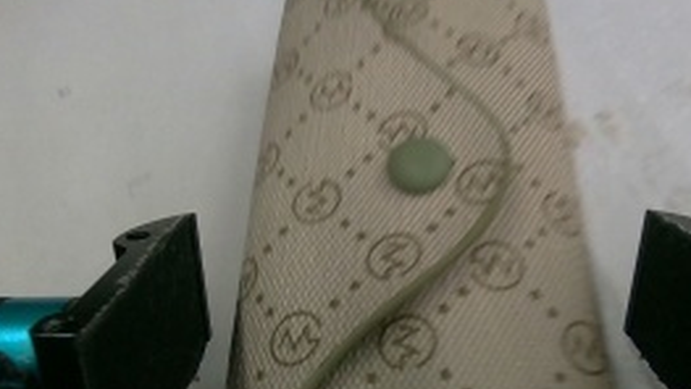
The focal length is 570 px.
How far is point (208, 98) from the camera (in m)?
0.150
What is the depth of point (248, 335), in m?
0.089
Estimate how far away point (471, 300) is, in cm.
8.4
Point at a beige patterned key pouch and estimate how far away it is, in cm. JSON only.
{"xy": [416, 361], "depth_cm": 8.1}
